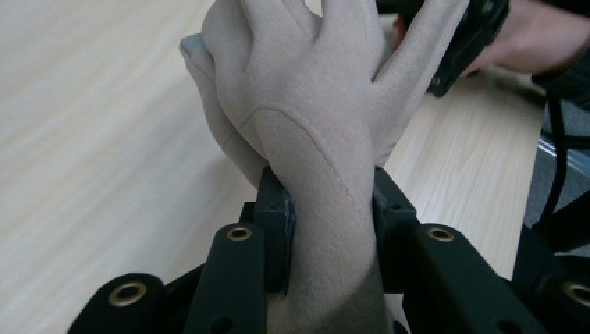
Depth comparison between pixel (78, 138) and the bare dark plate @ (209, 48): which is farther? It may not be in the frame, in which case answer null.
null
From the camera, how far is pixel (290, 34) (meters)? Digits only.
0.106
